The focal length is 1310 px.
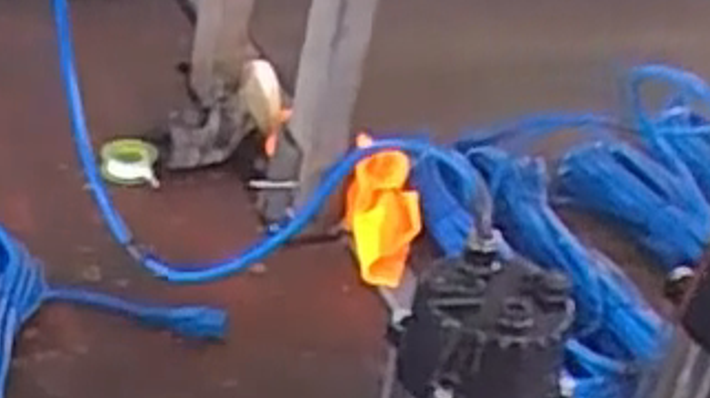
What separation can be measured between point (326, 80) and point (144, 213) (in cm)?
21.5

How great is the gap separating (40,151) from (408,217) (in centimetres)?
35.3

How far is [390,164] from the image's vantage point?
1143 millimetres

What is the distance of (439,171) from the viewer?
1172 millimetres

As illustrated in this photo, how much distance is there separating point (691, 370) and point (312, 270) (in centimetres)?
38.6

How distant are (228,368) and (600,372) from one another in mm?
286

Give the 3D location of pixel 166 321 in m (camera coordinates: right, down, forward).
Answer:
(-0.151, 0.099, 1.041)

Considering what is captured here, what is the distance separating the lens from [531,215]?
1.132m

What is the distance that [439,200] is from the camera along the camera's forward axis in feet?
3.778

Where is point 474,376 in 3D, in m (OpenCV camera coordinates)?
(0.066, 0.099, 0.729)

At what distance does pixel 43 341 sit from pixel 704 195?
625 millimetres

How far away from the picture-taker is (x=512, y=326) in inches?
28.36

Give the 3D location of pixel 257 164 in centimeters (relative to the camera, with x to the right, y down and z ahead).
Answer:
(-9.0, -3.2, 120.3)

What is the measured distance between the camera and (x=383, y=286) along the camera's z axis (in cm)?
110.4

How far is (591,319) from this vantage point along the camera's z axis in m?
1.078

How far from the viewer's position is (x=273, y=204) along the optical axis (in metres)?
1.162

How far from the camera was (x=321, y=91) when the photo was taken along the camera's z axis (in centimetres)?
114.5
